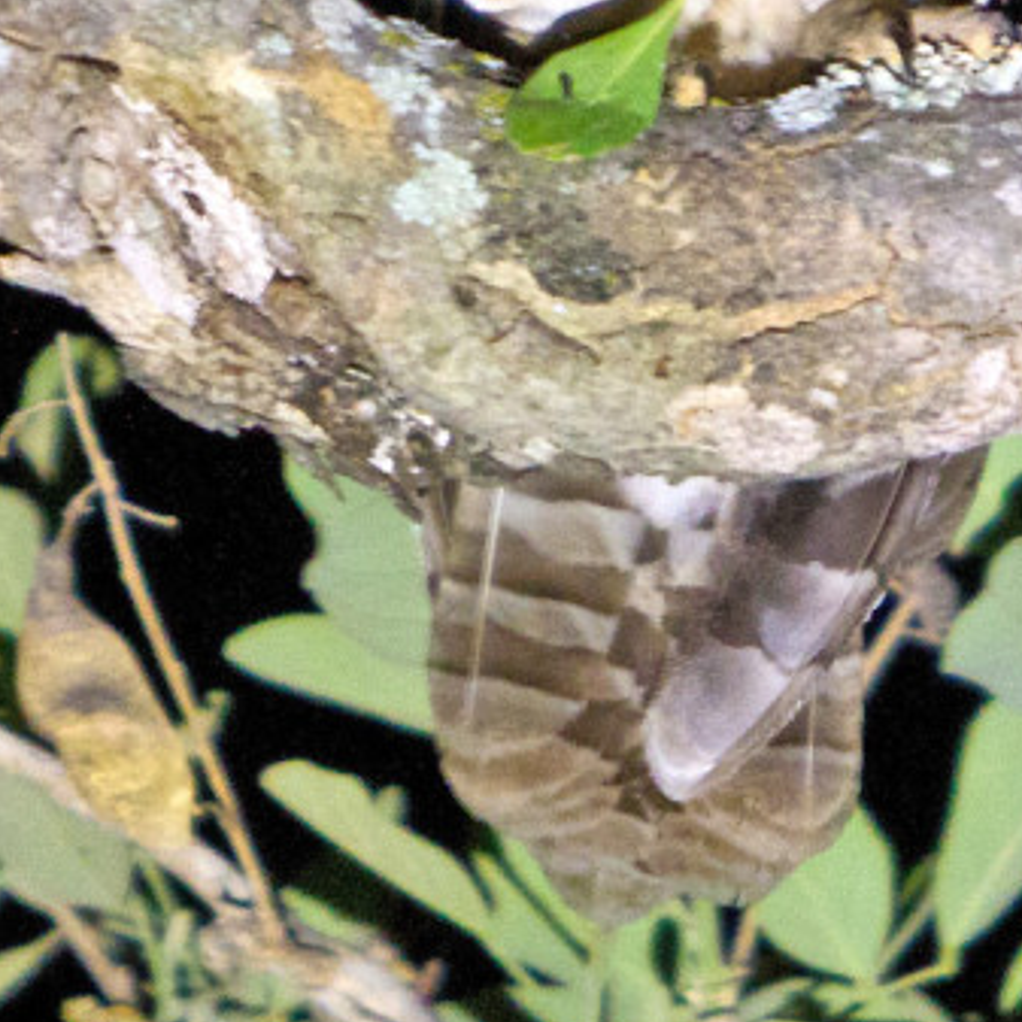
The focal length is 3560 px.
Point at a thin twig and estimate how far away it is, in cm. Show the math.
Position in the image: (165, 644)
Edges: (59, 341), (274, 929)
Size in the image = √((274 − 59)² + (929 − 341)²) = 626 px
True size ≈ 10.2 cm
Depth = focal length × true size / size in the image = 3560 × 10.2 / 626 = 58.0 cm
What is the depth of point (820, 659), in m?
0.662
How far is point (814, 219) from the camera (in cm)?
50.2
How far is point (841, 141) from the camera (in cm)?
50.9
